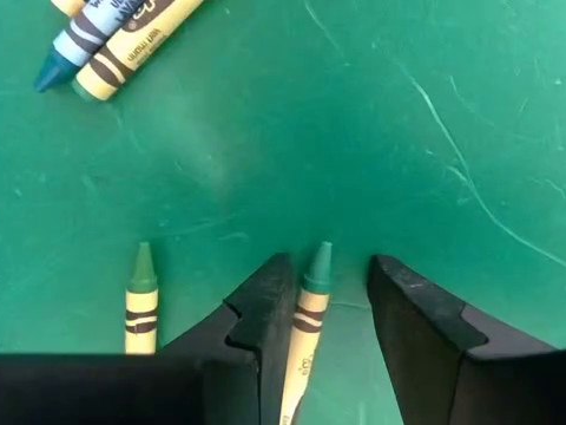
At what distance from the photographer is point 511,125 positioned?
0.288 ft

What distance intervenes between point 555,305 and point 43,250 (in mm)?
135

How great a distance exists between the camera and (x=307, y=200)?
0.09m

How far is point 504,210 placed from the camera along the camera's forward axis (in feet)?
0.30

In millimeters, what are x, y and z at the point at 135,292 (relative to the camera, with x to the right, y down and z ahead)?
(-36, 19, 95)

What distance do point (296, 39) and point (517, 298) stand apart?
0.09m

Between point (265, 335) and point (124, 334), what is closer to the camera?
point (265, 335)

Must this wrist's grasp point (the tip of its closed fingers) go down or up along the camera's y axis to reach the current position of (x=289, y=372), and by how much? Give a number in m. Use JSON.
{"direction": "down", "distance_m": 0.023}

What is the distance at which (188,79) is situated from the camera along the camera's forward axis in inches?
3.39

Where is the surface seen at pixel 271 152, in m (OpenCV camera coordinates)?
(-0.002, -0.014, 0.089)

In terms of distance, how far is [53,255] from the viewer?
0.334 ft

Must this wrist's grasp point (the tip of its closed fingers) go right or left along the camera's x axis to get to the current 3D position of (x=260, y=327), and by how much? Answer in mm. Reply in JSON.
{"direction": "left", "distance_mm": 20}

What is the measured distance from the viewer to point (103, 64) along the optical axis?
85 mm

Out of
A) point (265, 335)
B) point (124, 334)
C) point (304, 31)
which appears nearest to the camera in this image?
point (265, 335)

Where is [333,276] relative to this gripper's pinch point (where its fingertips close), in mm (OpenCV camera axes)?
(-3, -2, -13)

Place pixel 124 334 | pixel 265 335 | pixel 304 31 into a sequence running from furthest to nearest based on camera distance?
pixel 124 334
pixel 304 31
pixel 265 335

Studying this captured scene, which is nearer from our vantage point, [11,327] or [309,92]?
[309,92]

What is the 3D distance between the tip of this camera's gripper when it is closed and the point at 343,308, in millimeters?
13

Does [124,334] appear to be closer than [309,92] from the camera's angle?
No

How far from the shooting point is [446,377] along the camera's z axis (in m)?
0.06

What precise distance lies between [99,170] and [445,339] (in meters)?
0.08

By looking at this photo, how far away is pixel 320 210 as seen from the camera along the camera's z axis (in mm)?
92

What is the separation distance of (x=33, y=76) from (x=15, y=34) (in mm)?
10

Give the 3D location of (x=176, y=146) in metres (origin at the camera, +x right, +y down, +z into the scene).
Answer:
(-0.024, -0.015, 0.090)

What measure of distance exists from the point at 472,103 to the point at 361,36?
0.099 ft

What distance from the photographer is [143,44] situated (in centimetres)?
8.5

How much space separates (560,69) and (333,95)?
0.05m
